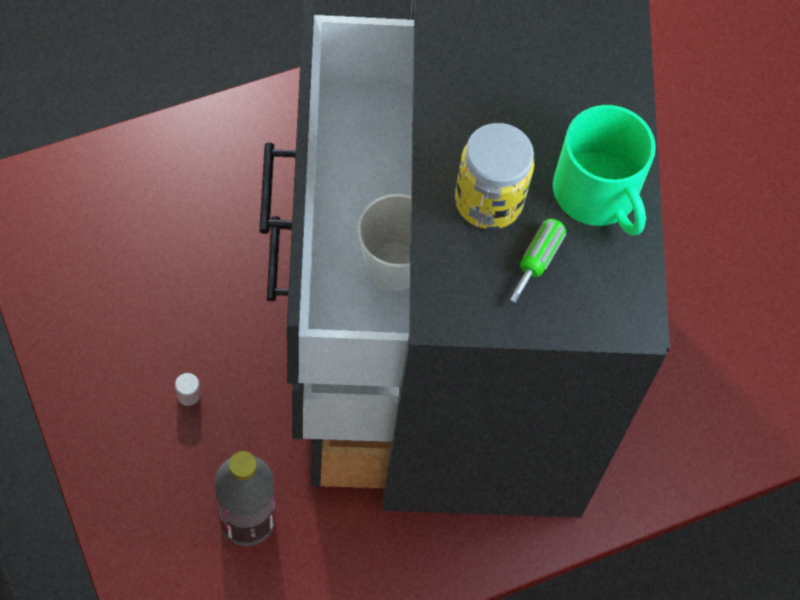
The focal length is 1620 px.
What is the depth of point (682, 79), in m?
2.314
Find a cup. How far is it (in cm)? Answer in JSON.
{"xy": [387, 241], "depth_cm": 177.1}
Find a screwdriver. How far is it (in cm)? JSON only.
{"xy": [540, 253], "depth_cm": 157.3}
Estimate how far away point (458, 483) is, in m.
1.915
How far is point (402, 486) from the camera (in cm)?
192.8
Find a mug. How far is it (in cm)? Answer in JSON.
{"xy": [605, 156], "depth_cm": 164.7}
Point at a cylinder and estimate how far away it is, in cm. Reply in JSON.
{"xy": [187, 389], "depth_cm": 202.7}
